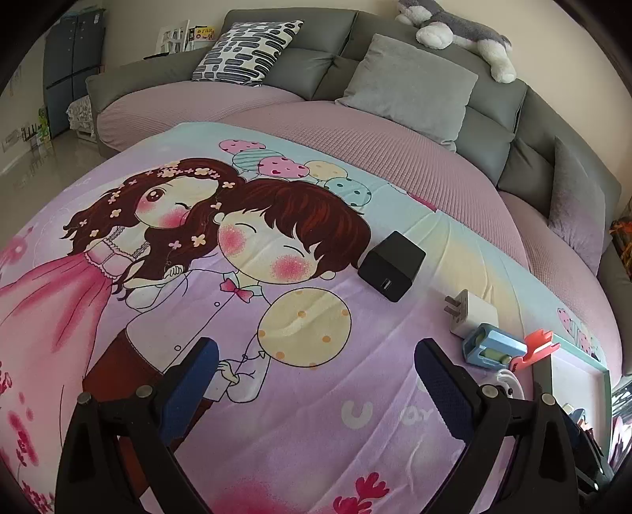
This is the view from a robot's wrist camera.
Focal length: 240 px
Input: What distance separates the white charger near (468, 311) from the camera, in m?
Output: 0.171
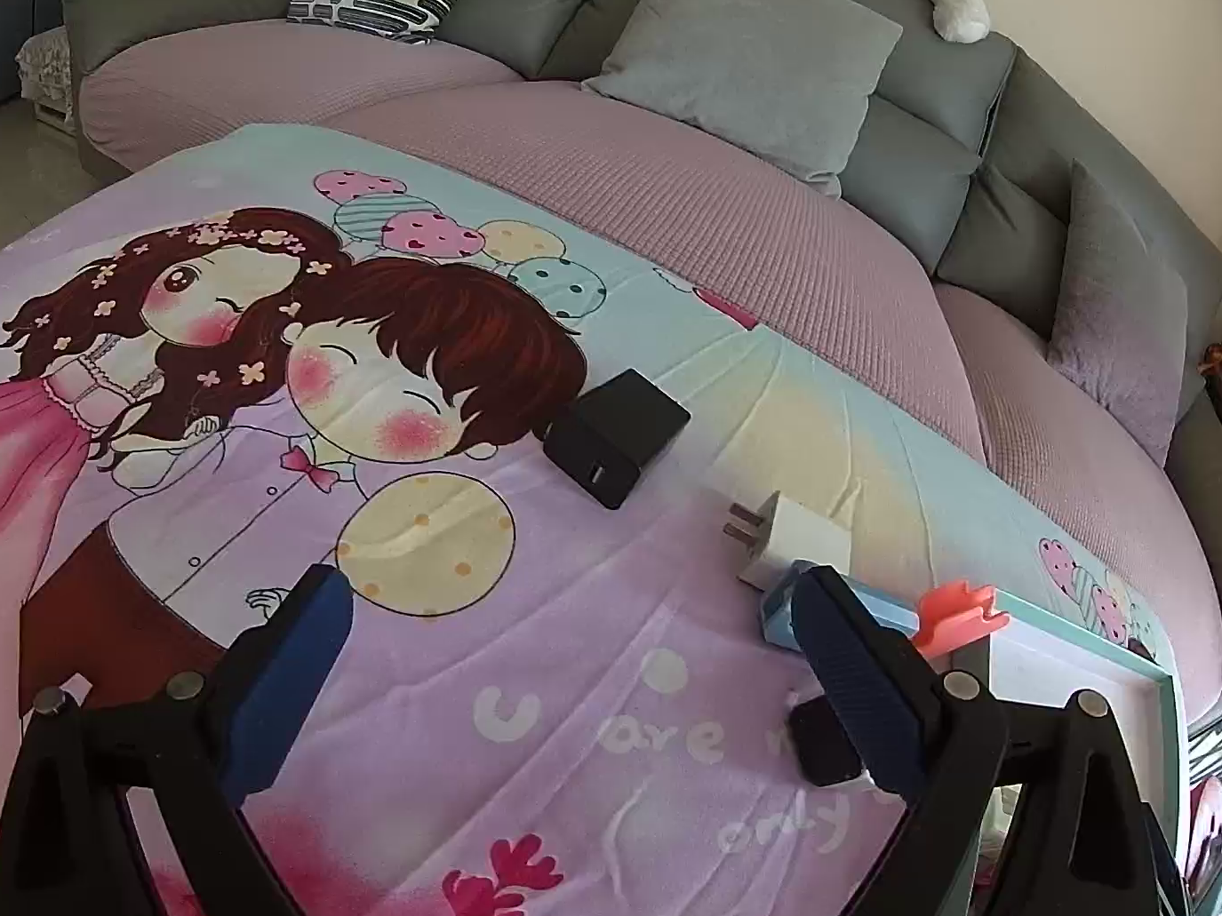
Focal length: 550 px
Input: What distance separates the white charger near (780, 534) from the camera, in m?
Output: 0.207
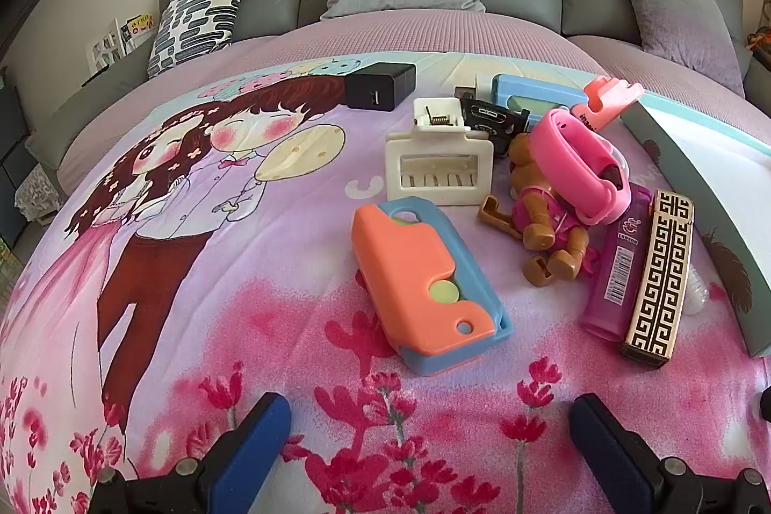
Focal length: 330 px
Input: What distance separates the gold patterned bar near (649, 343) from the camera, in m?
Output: 0.102
